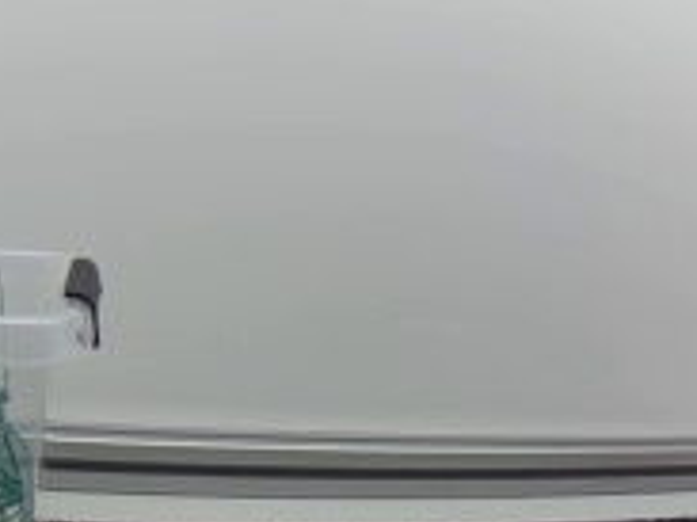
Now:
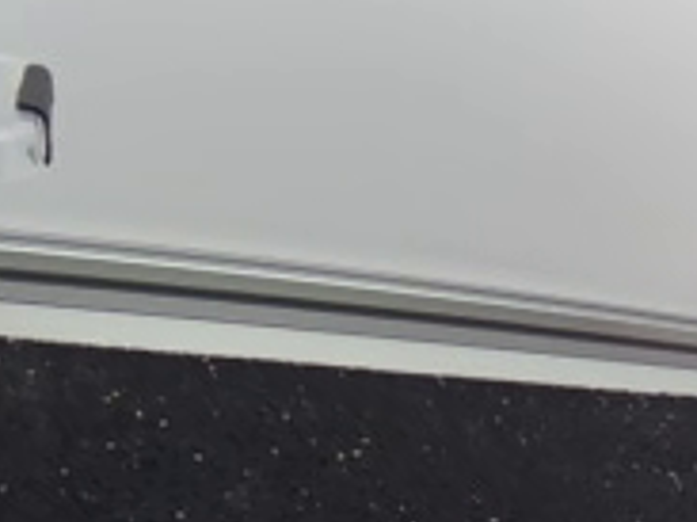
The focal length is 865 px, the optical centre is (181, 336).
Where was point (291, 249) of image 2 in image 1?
[344, 421]
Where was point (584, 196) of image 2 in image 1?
[624, 333]
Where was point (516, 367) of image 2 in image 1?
[574, 510]
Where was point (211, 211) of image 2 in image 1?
[263, 391]
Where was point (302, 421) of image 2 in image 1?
out of view
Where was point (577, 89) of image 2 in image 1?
[603, 229]
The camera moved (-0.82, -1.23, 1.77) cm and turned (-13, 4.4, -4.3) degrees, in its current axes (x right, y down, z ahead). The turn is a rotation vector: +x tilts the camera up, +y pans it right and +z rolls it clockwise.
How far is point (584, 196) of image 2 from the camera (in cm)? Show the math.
Same point in image 1: (624, 333)
Lens distortion: too large to triangulate
Depth ≈ 66.4 cm
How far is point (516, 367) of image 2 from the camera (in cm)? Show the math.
Same point in image 1: (574, 510)
Lens distortion: too large to triangulate
Depth ≈ 62.7 cm
